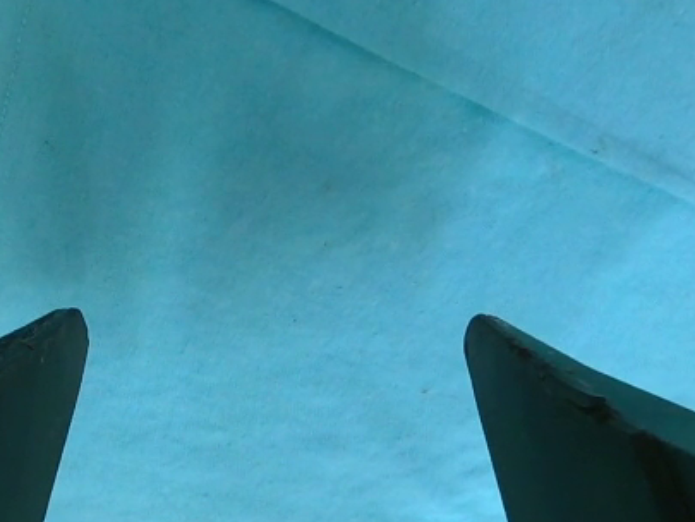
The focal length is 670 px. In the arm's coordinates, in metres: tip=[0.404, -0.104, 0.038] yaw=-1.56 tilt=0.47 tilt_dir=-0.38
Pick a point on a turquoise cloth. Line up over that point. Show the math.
Turquoise cloth: pixel (287, 100)
Where the gripper would land: (257, 278)
Gap right in the picture ≈ 0.006 m
Gap up in the picture ≈ 0.045 m
Picture right, in the arm's axes = (cos(yaw), sin(yaw)) = (cos(-1.56), sin(-1.56)) = (0.011, -1.000)
Picture up, in the arm's axes = (-sin(yaw), cos(yaw)) = (1.000, 0.011)
Move = gap right · picture right + gap up · picture up = 0.006 · (0.011, -1.000) + 0.045 · (1.000, 0.011) = (0.045, -0.006) m
Goal = tip + move = (0.404, -0.104) + (0.045, -0.006) = (0.449, -0.110) m
Distance to move = √(0.045² + (-0.006)²) = 0.045 m
Already lined up (within 0.02 m)? 0.045 ≥ 0.02, so no
